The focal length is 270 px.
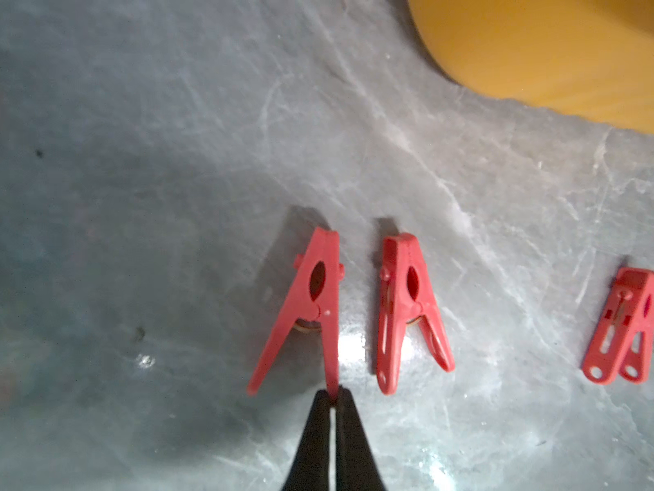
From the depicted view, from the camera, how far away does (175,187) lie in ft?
0.285

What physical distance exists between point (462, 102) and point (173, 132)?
0.334ft

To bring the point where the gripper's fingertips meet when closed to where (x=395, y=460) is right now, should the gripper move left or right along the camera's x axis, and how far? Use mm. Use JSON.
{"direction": "right", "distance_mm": 26}

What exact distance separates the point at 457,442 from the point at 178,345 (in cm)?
12.6

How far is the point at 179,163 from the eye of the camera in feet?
0.283

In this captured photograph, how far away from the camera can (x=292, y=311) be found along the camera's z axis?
89 mm

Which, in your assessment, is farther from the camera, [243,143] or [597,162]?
[597,162]

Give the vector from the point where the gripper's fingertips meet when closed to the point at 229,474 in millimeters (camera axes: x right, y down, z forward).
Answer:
(-40, 28, 7)

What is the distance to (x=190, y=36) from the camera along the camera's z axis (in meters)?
0.083

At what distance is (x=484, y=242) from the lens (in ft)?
0.372

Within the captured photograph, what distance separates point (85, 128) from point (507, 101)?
0.145 m

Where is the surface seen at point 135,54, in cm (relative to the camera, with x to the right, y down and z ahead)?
(-5.4, -5.1, 8.1)

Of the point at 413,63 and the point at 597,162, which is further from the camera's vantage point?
the point at 597,162

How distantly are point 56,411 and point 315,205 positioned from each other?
0.331ft

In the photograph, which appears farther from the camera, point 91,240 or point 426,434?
point 426,434

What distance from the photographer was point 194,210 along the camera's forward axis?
0.291 feet

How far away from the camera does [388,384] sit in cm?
9.8

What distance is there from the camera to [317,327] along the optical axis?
10.1 centimetres

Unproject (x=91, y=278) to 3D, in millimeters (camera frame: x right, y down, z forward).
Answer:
(-71, 9, 85)

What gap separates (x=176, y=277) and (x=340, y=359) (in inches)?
2.52

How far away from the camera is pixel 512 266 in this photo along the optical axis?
11.8cm

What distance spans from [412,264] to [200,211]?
7.2 cm

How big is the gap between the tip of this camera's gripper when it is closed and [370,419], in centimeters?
2.8

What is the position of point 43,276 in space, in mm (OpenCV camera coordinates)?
(-82, 8, 83)

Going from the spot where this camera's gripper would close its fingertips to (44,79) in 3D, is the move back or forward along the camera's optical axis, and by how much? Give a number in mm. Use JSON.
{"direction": "back", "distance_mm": 18}
